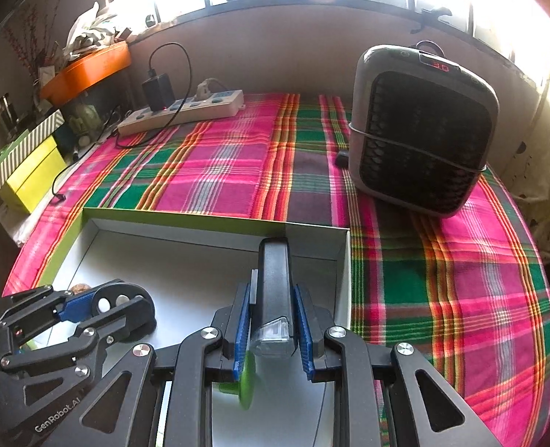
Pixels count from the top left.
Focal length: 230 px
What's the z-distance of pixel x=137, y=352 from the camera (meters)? 0.060 meters
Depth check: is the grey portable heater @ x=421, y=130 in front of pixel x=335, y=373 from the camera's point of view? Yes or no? No
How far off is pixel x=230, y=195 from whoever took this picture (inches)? 8.0 inches
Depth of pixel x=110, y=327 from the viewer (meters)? 0.091 meters
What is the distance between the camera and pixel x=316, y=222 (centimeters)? 17.7 centimeters
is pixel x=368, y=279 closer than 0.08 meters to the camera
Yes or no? No
